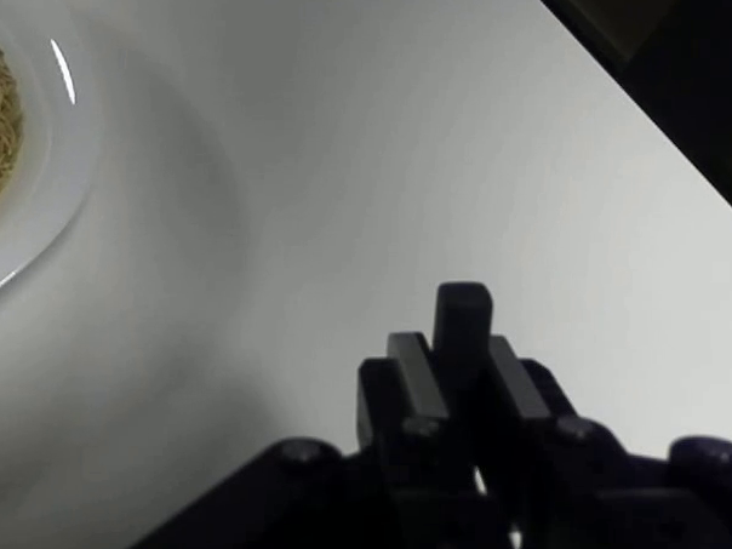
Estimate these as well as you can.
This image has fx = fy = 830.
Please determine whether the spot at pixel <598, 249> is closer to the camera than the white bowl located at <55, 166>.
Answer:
no
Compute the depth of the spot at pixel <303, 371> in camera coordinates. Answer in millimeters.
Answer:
312 millimeters
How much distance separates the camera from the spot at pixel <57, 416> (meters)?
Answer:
0.29 meters
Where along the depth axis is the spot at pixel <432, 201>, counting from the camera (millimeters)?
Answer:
353 millimeters
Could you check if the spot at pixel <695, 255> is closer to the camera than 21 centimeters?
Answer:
no
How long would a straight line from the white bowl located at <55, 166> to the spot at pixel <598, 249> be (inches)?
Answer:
9 inches
